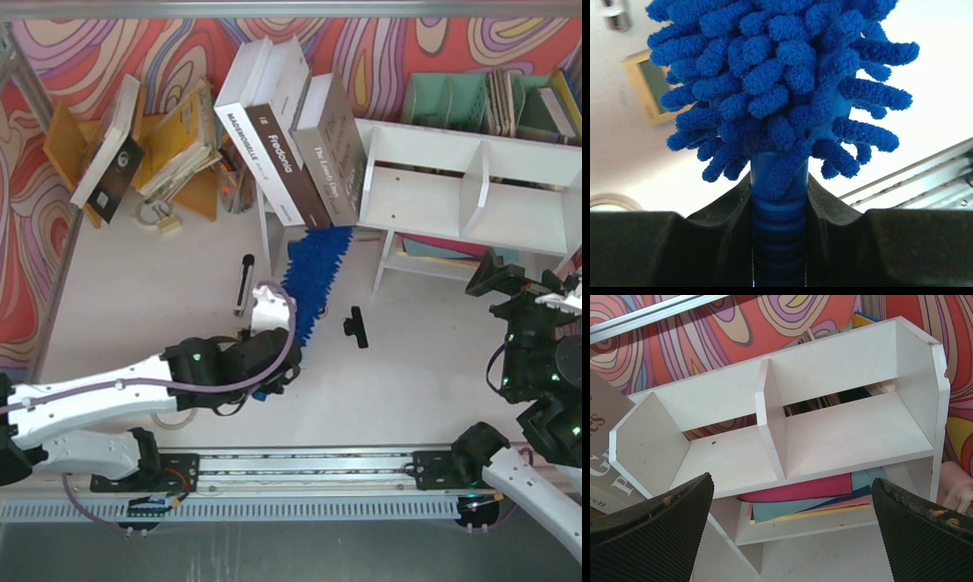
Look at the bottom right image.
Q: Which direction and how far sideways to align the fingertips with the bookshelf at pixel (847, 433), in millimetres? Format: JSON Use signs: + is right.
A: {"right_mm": 75}
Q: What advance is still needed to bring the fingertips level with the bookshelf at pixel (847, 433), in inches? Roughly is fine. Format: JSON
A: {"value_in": 7}
